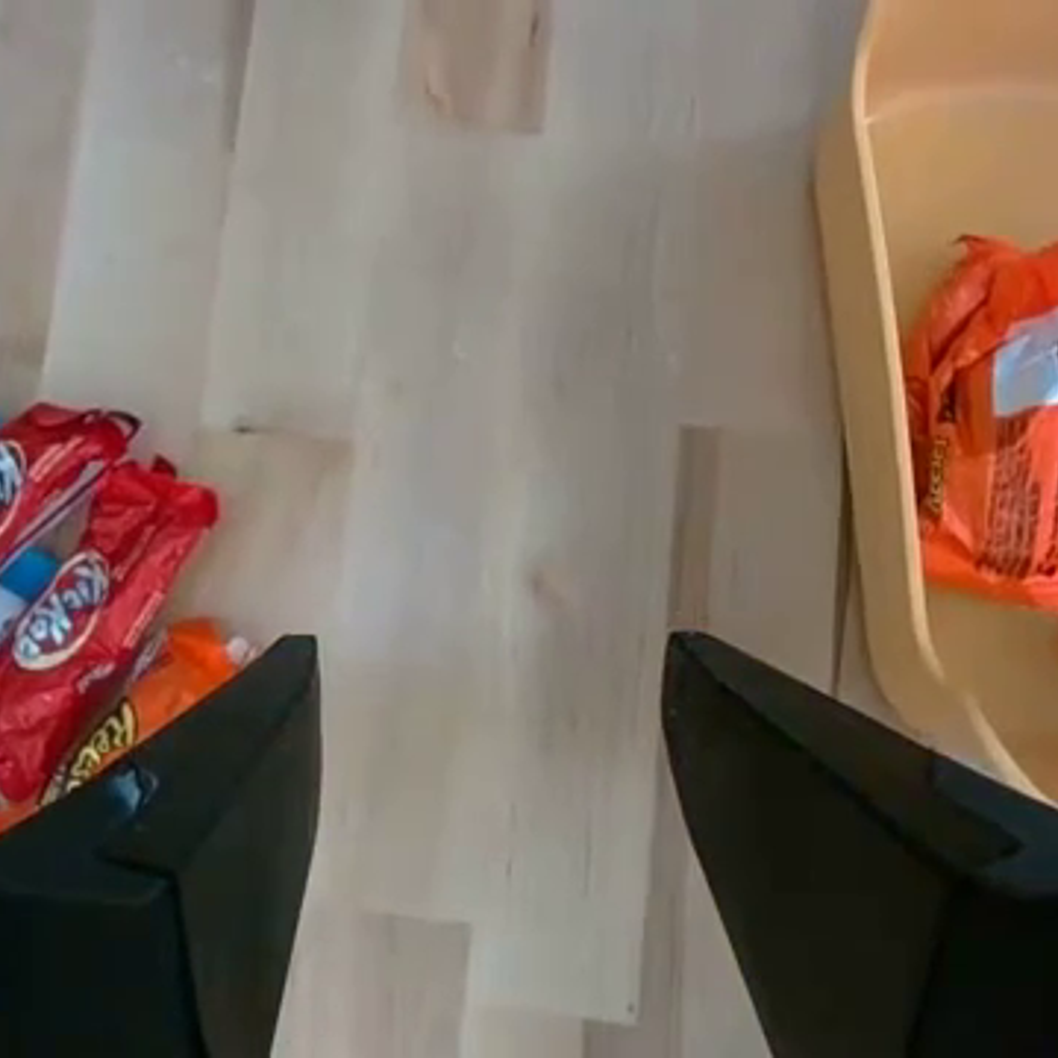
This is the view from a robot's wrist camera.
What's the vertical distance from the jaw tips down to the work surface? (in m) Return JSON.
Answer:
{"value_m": 0.145}
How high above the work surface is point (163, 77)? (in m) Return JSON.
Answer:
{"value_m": 0.000}
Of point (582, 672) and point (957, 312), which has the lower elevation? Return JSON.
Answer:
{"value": "point (582, 672)"}
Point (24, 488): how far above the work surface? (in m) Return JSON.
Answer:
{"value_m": 0.025}
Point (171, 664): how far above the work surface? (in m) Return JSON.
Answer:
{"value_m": 0.017}
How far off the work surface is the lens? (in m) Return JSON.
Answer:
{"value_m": 0.256}
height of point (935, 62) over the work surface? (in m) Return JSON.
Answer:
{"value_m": 0.015}
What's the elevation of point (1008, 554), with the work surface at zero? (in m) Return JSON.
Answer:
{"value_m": 0.037}
